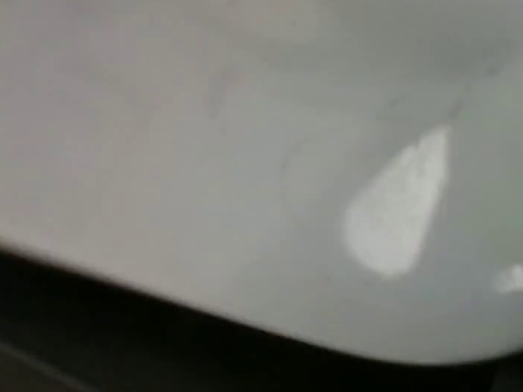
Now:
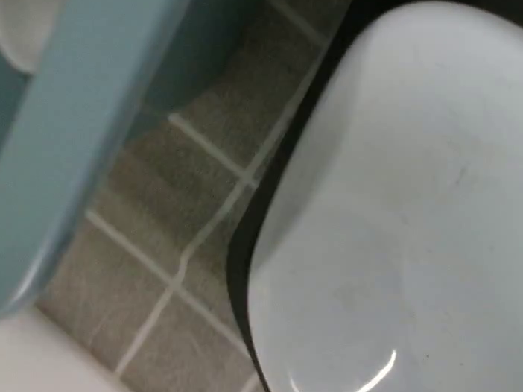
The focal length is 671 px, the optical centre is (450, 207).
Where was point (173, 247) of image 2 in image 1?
out of view
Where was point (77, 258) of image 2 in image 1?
out of view
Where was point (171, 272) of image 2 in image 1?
out of view
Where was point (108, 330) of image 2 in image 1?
out of view
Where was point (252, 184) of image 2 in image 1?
out of view
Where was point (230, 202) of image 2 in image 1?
out of view
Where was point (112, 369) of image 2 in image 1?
out of view
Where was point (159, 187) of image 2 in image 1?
out of view
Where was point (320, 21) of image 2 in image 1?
out of view
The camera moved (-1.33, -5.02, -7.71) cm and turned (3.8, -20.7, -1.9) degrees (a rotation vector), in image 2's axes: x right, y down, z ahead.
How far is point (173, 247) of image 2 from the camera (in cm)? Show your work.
Same point in image 1: out of view, so can't triangulate
Depth: about 20.2 cm
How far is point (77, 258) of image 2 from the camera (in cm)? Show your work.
Same point in image 1: out of view, so can't triangulate
Depth: about 21.2 cm
